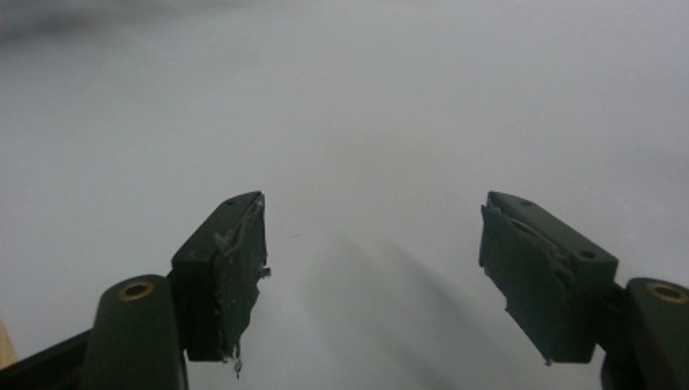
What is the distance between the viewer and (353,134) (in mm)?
174

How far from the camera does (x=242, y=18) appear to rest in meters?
0.243

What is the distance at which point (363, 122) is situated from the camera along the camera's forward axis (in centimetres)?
17.9

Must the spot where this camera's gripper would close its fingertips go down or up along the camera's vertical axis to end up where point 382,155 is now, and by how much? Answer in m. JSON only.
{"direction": "up", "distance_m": 0.027}

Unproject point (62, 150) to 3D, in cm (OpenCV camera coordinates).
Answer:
(-13.6, -2.2, 16.9)

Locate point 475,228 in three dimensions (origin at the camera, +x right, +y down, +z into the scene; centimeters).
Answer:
(5.3, 1.3, 14.1)

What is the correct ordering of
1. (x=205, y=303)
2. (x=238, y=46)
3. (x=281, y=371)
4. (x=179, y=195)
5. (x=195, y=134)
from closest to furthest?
(x=205, y=303) → (x=281, y=371) → (x=179, y=195) → (x=195, y=134) → (x=238, y=46)

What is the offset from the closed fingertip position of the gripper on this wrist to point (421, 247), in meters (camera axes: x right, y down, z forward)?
(0.021, 0.012, 0.024)

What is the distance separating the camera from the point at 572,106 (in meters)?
0.184

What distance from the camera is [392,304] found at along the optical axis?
0.403 ft

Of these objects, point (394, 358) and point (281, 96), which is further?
point (281, 96)

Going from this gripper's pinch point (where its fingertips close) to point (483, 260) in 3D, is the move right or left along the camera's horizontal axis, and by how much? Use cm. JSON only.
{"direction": "right", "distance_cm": 3.4}

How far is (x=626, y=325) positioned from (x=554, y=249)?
0.66 inches

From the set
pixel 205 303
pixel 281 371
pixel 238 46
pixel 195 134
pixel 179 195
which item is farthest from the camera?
pixel 238 46

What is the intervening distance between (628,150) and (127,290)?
0.671ft

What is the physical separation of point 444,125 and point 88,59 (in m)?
0.215

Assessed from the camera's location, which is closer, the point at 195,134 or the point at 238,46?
the point at 195,134

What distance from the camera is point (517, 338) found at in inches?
4.53

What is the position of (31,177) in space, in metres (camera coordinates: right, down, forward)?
(-0.141, -0.008, 0.159)

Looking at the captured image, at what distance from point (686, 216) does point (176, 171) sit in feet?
0.711

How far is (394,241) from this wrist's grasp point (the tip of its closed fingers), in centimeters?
2.9

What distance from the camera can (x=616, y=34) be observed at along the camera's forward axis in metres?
0.225

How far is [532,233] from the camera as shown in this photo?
0.256 ft

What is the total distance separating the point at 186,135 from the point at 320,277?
0.336 ft

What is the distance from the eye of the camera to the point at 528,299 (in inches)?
3.10

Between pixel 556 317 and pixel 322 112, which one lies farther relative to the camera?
pixel 322 112

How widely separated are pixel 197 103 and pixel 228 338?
0.153 metres
